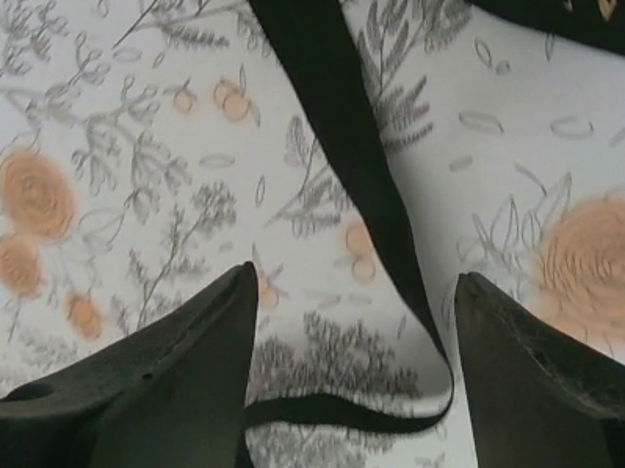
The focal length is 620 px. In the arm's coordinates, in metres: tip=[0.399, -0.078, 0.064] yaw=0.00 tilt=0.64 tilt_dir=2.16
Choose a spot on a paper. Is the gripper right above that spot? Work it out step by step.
Paper: pixel (85, 140)
Where the gripper would land: (418, 215)
Offset right in the picture: about -0.130 m
Offset up in the picture: about 0.012 m
Picture right, in the arm's axes = (cos(yaw), sin(yaw)) = (cos(0.00), sin(0.00)) = (1.000, 0.000)
Picture up, in the arm's axes = (-sin(yaw), cos(yaw)) = (0.000, 1.000)
Move = offset right * picture right + offset up * picture up = -0.130 * (1.000, 0.000) + 0.012 * (0.000, 1.000) = (-0.130, 0.012) m
New position = tip + move = (0.399, -0.078) + (-0.130, 0.012) = (0.269, -0.066) m
Distance to move = sqrt((-0.130)^2 + 0.012^2) = 0.131 m
Lined up (within 0.02 m)? 0.131 >= 0.02, so no
